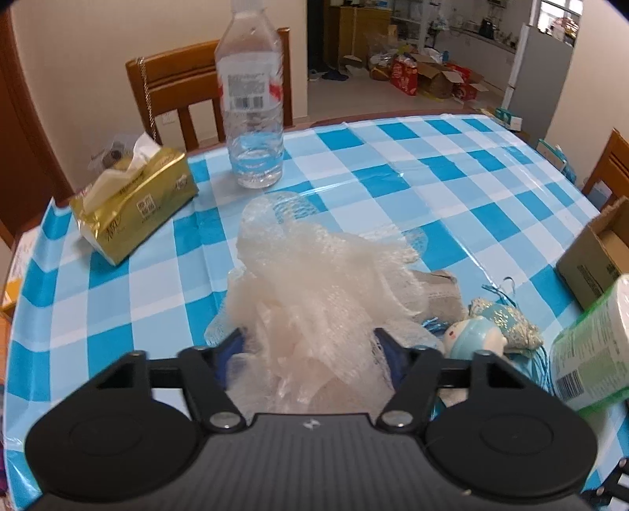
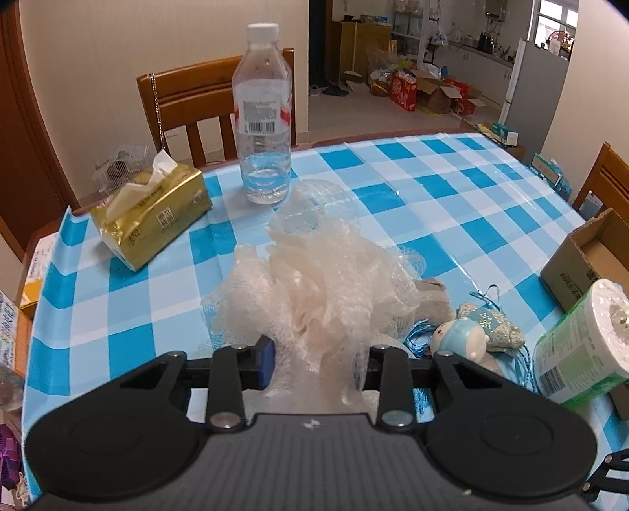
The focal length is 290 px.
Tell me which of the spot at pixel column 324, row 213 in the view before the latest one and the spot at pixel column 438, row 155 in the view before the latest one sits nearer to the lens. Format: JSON {"estimate": "spot at pixel column 324, row 213 in the view before the latest one"}
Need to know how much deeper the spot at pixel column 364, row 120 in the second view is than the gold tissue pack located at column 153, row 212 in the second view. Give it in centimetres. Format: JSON {"estimate_cm": 211.4}
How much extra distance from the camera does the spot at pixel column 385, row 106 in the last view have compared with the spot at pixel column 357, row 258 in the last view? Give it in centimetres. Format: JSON {"estimate_cm": 257.8}
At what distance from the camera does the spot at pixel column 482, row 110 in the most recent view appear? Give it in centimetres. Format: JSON {"estimate_cm": 293.7}
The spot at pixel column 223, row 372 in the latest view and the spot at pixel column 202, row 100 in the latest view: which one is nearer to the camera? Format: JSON {"estimate": "spot at pixel column 223, row 372 in the latest view"}
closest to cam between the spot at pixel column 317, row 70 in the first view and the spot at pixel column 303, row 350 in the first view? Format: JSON {"estimate": "spot at pixel column 303, row 350 in the first view"}
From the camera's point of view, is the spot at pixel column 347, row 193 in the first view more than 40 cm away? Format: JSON {"estimate": false}
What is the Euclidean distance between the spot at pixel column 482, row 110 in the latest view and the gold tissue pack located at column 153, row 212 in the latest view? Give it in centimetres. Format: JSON {"estimate_cm": 405.6}
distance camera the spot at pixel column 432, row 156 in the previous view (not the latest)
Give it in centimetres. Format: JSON {"estimate_cm": 39.2}
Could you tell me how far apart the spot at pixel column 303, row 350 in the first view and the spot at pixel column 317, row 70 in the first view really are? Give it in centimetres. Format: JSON {"estimate_cm": 364.2}
